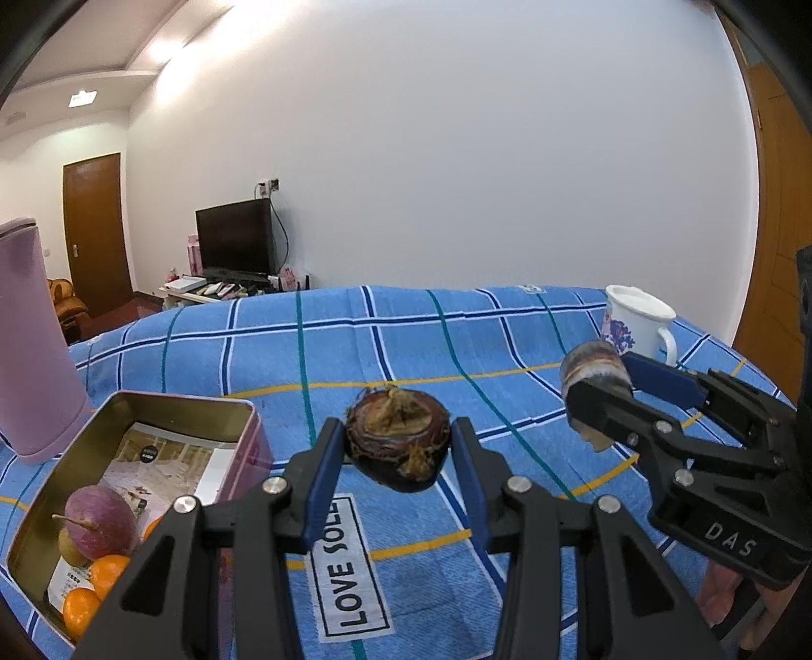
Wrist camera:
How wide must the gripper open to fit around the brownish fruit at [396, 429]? 38 millimeters, roughly.
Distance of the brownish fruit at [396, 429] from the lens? 111 millimeters.
